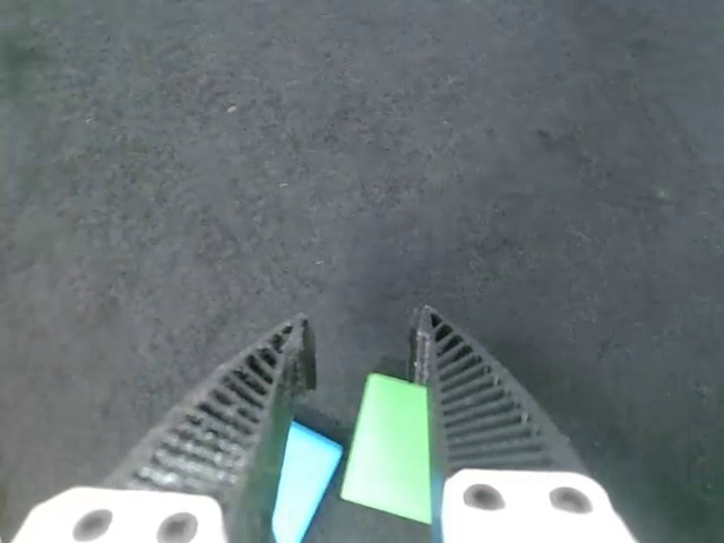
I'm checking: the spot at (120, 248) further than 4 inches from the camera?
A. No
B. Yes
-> B
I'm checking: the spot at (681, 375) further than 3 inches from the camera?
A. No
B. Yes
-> B
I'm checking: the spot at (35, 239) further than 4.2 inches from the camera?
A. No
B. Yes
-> B
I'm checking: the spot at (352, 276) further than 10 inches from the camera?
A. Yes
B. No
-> B
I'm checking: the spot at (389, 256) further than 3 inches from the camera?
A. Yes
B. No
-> A
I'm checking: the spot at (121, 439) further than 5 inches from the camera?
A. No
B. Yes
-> B
